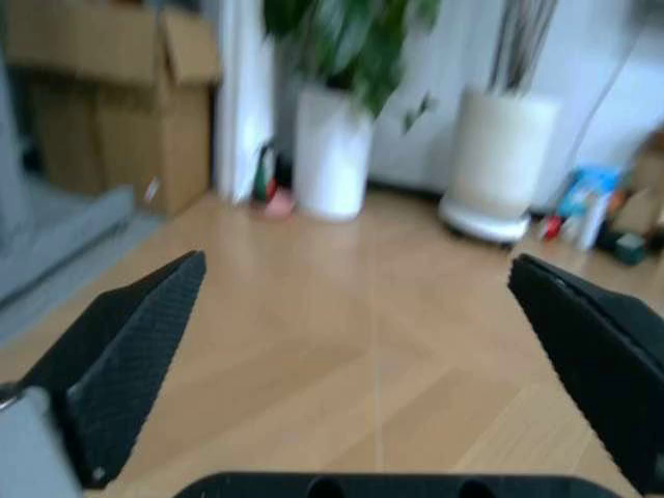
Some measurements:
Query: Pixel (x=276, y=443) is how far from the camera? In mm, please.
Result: The camera is 632 mm from pixel (x=276, y=443).
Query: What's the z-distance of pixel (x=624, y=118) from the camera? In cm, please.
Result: It's 182.1 cm away.
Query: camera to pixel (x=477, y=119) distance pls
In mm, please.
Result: Roughly 1438 mm from the viewpoint.
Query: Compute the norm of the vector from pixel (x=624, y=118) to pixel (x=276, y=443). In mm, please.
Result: Looks like 2220 mm.
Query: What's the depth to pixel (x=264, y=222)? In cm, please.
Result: Somewhere near 142.7 cm.
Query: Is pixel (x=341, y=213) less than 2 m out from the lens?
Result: Yes.
